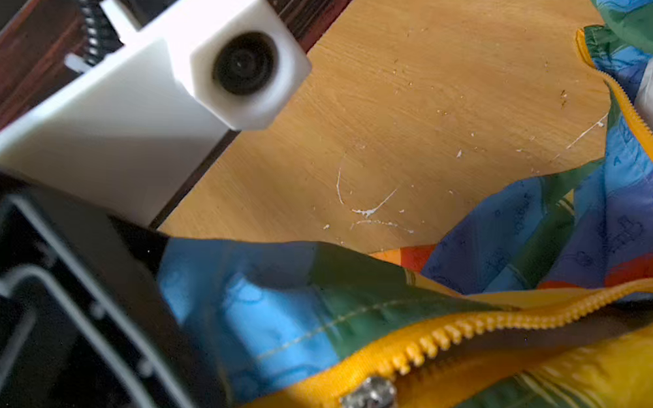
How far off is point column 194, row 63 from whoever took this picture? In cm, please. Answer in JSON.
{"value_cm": 11.8}
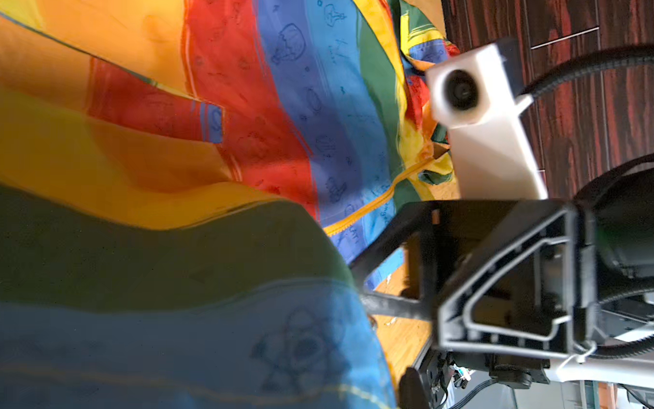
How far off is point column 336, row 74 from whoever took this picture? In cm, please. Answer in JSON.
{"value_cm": 28.3}
